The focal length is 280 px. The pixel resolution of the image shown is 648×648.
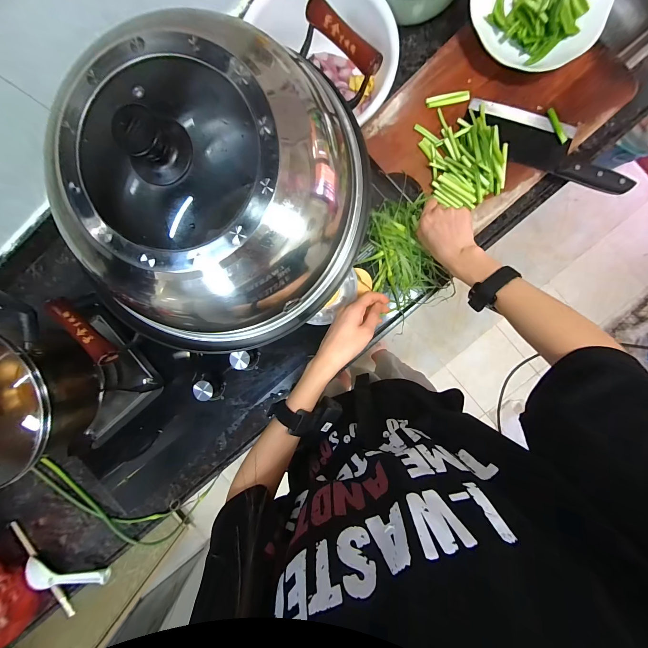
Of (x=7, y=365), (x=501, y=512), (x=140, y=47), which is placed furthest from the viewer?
(x=7, y=365)

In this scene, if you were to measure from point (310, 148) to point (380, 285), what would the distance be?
26.6cm

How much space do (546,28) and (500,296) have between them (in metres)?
0.447

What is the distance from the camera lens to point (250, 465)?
1.174 feet

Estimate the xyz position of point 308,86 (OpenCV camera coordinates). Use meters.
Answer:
(-0.017, -0.274, 0.327)

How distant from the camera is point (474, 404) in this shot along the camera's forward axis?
1.266 metres

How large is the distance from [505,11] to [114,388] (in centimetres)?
95.6

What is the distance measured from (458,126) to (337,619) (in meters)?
0.649

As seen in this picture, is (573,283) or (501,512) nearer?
(501,512)

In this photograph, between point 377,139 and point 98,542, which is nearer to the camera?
point 377,139

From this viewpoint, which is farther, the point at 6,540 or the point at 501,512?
the point at 6,540

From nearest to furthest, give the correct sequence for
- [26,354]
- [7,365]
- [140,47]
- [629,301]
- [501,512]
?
[501,512] → [140,47] → [26,354] → [7,365] → [629,301]

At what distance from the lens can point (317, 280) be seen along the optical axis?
0.377 metres

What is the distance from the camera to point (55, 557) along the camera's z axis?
608 mm

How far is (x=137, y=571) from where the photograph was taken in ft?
3.415

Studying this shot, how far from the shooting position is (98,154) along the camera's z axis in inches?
11.79

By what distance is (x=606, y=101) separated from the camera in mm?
473

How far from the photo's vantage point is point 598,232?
1.218m

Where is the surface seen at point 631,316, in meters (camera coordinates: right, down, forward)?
(1.310, -0.033, 1.204)

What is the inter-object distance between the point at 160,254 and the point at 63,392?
0.303 meters

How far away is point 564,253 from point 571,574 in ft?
4.783

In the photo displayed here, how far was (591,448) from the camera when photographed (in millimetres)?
258

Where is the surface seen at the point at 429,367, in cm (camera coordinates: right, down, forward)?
(47.5, 19.5, 127.7)
